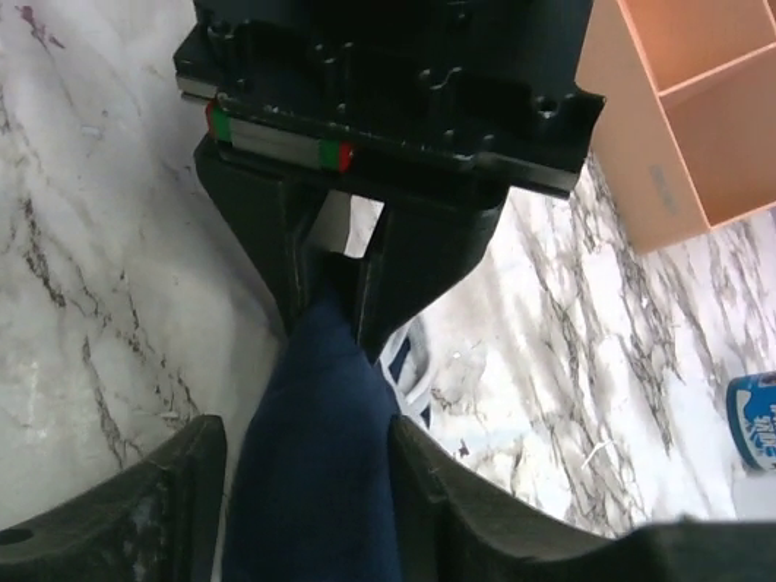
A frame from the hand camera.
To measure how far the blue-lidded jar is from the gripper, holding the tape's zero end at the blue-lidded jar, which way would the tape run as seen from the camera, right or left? left
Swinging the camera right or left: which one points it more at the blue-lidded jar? right
